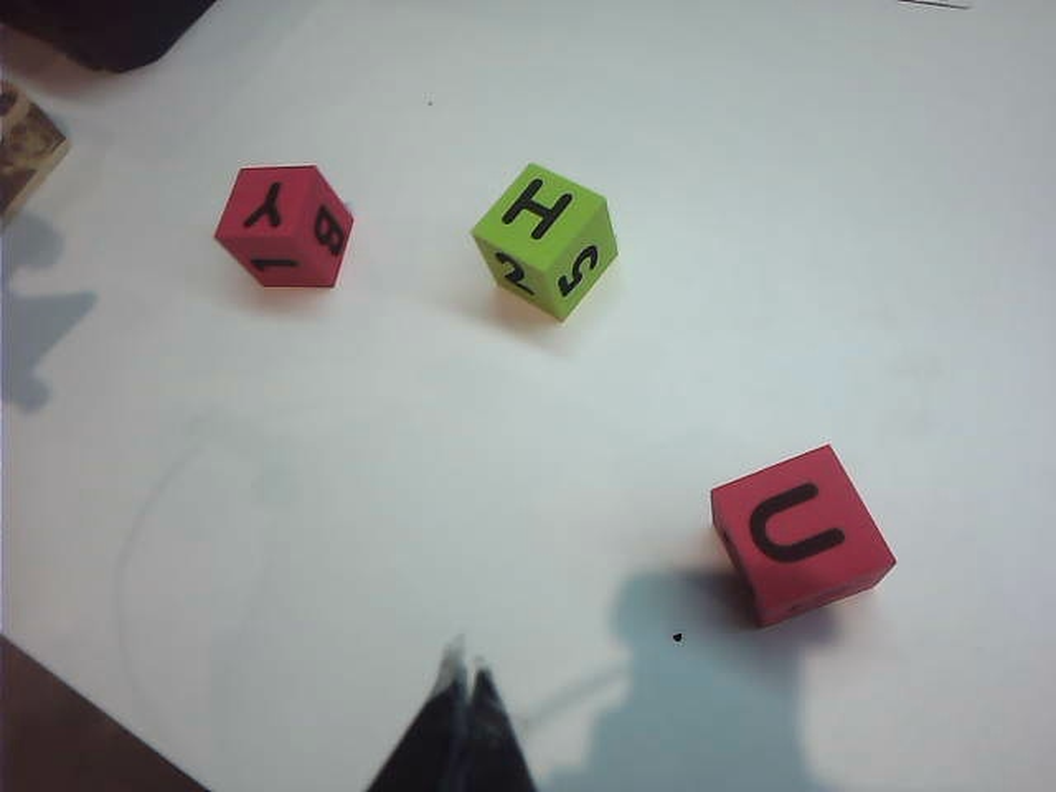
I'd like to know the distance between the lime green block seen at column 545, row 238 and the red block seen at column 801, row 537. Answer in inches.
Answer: Roughly 7.2 inches in a straight line.
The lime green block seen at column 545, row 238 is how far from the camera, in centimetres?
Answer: 37.0 centimetres, roughly.
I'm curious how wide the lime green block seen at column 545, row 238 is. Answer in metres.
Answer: I'd put it at 0.066 metres.
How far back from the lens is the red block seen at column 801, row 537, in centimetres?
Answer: 28.3 centimetres, roughly.
